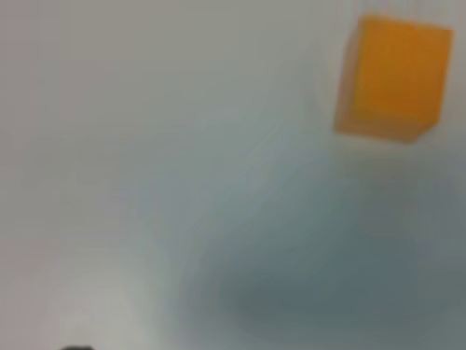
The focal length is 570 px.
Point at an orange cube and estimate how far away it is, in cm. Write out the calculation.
Pixel: (393, 79)
Endpoints: (383, 138), (404, 20)
Apparent size = √((404 - 383)² + (138 - 20)²) = 120 px
Actual size ≈ 5.4 cm
Distance from the camera = focal length × actual size / apparent size = 570 × 5.4 / 120 = 25.6 cm
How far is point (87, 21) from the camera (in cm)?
26.4
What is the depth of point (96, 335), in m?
0.258
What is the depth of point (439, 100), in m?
0.236
